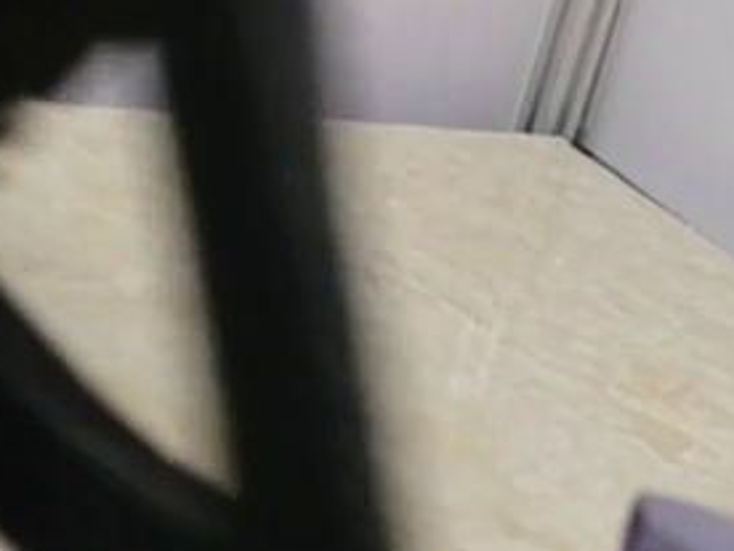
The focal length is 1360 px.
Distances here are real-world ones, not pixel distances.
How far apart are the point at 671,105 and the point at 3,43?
78.1cm

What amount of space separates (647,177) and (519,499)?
0.456 meters

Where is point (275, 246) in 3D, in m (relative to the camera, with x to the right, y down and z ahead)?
(-0.006, -0.002, 0.093)

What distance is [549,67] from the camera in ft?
2.994

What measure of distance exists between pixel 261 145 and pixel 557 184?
70.5cm

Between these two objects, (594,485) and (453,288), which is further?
(453,288)

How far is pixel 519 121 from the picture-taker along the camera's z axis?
0.932 meters

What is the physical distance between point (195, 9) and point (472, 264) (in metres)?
0.546

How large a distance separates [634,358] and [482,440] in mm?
127

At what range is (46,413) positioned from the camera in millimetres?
104

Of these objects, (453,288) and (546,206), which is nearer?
(453,288)

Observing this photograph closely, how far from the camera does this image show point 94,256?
1.800 feet

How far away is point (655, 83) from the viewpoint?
0.864 meters

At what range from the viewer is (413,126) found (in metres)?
0.820

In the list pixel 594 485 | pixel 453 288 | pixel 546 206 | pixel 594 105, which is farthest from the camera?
pixel 594 105

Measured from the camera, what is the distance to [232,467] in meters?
0.094

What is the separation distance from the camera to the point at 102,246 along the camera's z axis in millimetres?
560

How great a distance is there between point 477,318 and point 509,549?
0.174 m

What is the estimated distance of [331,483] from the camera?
0.090 metres

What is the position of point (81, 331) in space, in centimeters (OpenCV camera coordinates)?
(-10.4, 2.0, 48.9)

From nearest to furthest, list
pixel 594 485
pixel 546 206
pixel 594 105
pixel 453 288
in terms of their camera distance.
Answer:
pixel 594 485, pixel 453 288, pixel 546 206, pixel 594 105

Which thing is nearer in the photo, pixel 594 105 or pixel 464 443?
pixel 464 443

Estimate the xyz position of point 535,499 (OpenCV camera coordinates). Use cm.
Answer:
(5.8, 7.7, 46.0)
